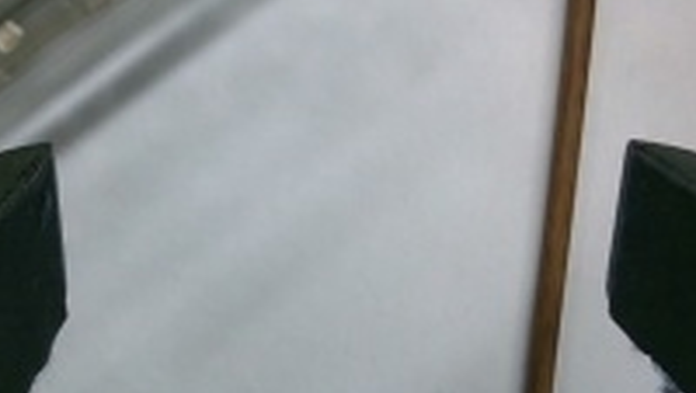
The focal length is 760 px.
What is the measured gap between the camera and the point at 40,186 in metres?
0.09

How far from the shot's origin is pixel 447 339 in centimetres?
18.6

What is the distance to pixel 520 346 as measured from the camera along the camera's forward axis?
0.19 m

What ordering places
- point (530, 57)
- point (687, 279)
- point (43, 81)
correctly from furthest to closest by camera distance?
point (530, 57), point (43, 81), point (687, 279)

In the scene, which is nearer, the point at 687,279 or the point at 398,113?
the point at 687,279

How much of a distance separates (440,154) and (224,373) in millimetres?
75

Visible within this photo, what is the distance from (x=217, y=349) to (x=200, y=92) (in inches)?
2.45

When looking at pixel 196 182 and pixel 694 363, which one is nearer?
pixel 694 363

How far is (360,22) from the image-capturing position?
0.19 meters

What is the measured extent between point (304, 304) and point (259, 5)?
0.250 feet

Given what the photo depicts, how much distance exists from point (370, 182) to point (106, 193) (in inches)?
2.54

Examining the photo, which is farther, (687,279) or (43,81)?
(43,81)

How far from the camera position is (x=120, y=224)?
0.18m

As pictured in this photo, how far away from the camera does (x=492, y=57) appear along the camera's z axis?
0.20 metres

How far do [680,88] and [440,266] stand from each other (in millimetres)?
81

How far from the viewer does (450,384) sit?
0.606 feet

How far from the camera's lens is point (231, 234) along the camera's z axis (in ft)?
0.59

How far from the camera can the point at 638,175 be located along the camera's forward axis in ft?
0.31

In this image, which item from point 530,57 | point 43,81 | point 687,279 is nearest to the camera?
point 687,279

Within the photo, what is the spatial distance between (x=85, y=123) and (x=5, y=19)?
0.120 ft

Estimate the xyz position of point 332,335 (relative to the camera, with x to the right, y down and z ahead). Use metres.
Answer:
(-0.004, 0.032, 0.182)

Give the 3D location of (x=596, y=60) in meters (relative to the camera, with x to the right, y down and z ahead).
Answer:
(0.065, -0.036, 0.202)

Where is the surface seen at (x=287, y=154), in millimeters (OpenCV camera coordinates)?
(-15, -11, 186)
